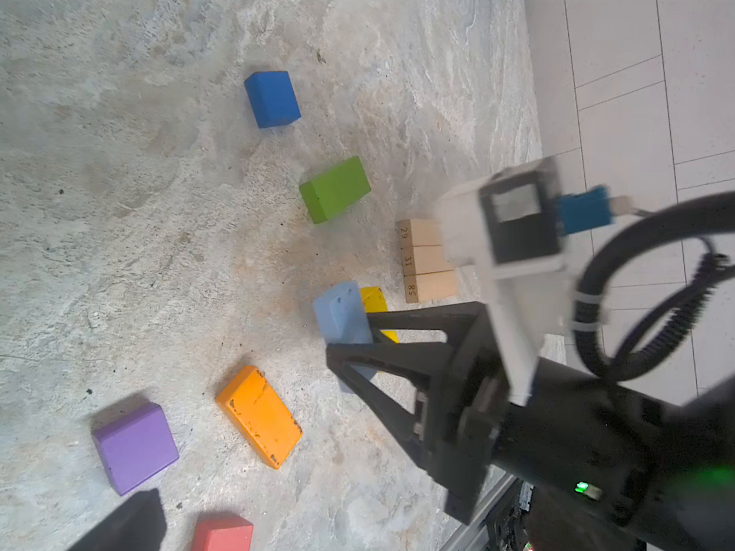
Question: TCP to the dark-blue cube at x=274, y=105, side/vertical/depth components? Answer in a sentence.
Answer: For the jaws to reach the dark-blue cube at x=274, y=105, they need to travel 4.6 cm left, 6.9 cm up and 23.0 cm forward.

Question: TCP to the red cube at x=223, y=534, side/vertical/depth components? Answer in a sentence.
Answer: For the jaws to reach the red cube at x=223, y=534, they need to travel 6.8 cm left, 13.0 cm down and 8.0 cm forward.

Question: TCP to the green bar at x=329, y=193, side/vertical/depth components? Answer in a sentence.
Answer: For the jaws to reach the green bar at x=329, y=193, they need to travel 1.0 cm left, 1.1 cm up and 23.3 cm forward.

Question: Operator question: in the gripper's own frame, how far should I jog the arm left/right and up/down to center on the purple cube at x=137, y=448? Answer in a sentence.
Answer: The sideways and vertical offset from the gripper's axis to the purple cube at x=137, y=448 is 10.0 cm left and 6.5 cm down.

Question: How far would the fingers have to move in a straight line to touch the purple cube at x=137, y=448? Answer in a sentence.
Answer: The gap from the gripper tips to the purple cube at x=137, y=448 is around 14.3 cm.

